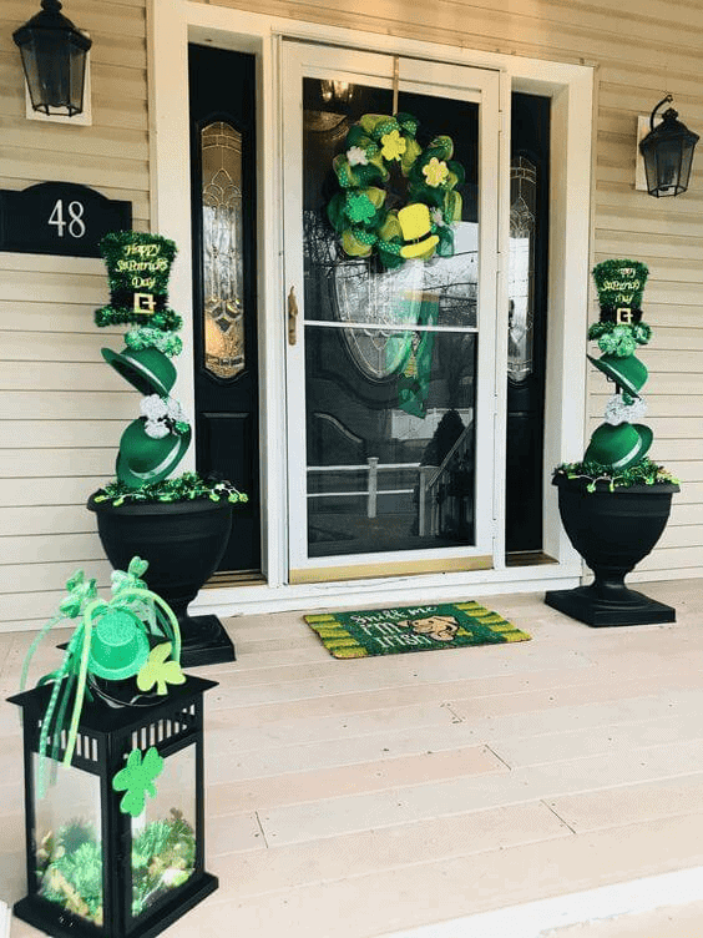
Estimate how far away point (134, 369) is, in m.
2.670
